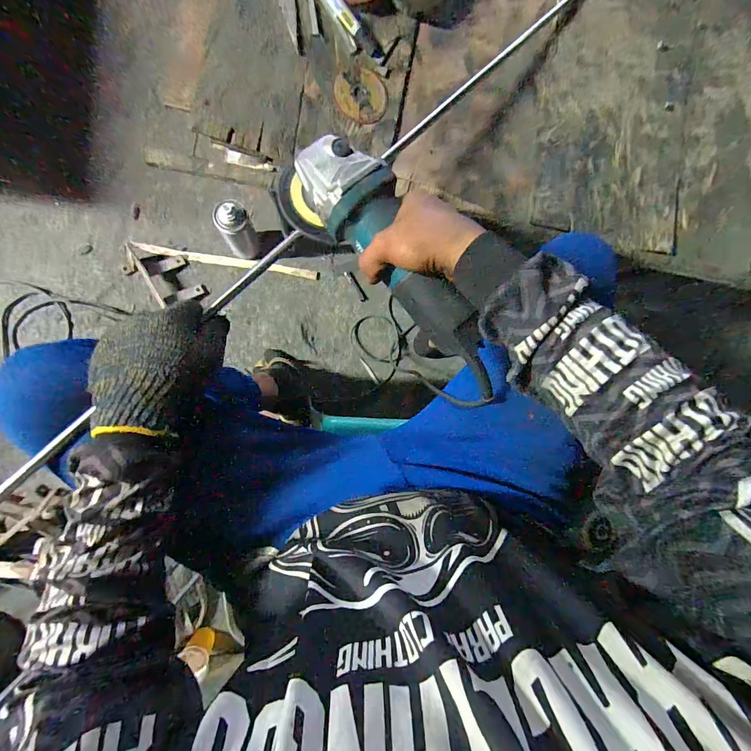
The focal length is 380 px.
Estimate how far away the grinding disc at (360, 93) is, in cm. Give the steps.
Edge pixels: (362, 67), (362, 125)
Physical size ≈ 7.5 cm
Size in pixels = 125 − 67 = 58 px
Distance from the camera = focal length × physical size ÷ size in pixels = 380 × 7.5 ÷ 58 = 49.1 cm
